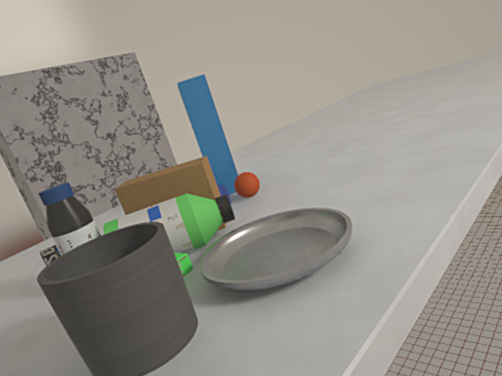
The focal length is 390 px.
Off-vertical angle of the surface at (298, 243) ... 90 deg
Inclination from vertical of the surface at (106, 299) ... 1 deg
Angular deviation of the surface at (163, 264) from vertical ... 1 deg
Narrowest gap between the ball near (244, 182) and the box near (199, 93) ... 4 cm
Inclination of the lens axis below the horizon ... 14 deg
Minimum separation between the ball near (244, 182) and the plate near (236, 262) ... 14 cm
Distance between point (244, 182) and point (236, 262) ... 21 cm
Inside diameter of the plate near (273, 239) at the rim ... 13 cm
